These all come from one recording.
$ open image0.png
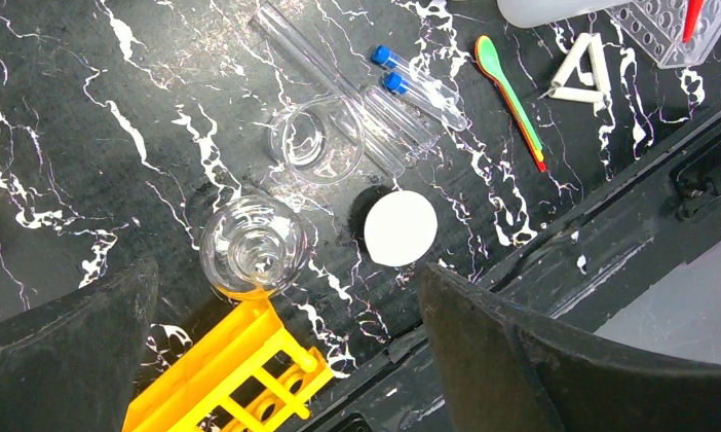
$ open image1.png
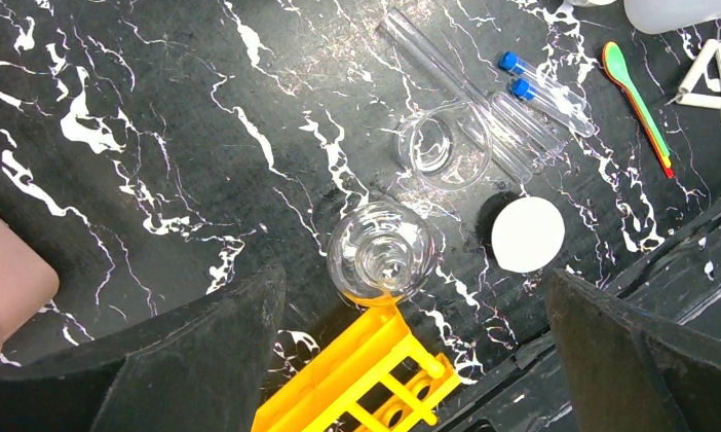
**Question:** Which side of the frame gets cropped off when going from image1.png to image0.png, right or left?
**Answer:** left

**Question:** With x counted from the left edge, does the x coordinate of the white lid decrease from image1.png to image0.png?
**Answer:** yes

